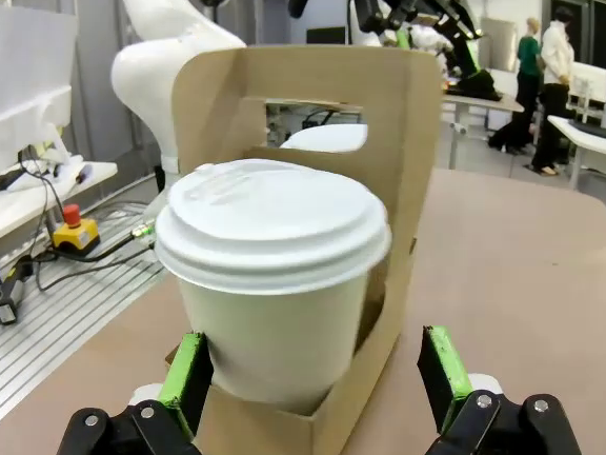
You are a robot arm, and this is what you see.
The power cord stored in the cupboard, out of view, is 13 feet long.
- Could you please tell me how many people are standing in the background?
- There are two people standing in the background.
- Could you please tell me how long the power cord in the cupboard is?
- The power cord in the cupboard is 13 feet long.
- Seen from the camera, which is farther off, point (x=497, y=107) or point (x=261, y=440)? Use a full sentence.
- Measured from the camera, the farther of point (x=497, y=107) and point (x=261, y=440) is point (x=497, y=107).
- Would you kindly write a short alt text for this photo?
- A lidded white paper cup sits in a cardboard carrier between the green-padded fingers of a gripper in a lab.
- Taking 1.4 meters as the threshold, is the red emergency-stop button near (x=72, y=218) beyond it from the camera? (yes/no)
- No
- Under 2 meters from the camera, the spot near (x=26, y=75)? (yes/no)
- Yes
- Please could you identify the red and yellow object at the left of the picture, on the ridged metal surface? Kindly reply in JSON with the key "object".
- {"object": "emergency-stop button"}
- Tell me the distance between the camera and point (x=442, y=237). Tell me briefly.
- By my estimate, point (x=442, y=237) is 0.472 meters from the camera.
